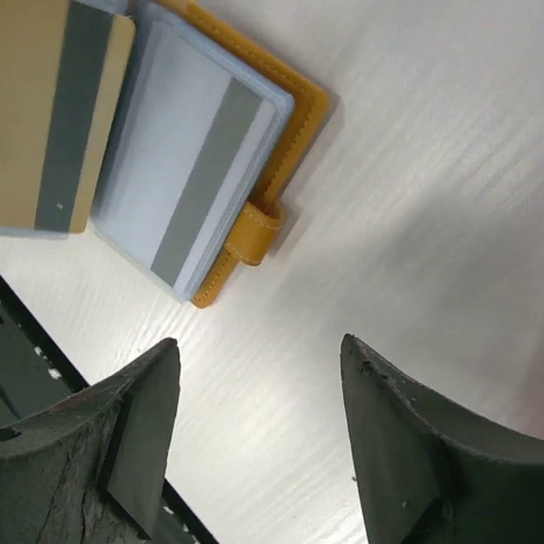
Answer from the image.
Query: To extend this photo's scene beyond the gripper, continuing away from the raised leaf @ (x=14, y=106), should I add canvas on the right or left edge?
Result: right
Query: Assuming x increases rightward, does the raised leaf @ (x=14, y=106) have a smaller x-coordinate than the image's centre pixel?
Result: yes
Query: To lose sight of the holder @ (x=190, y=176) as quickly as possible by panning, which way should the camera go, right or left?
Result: right
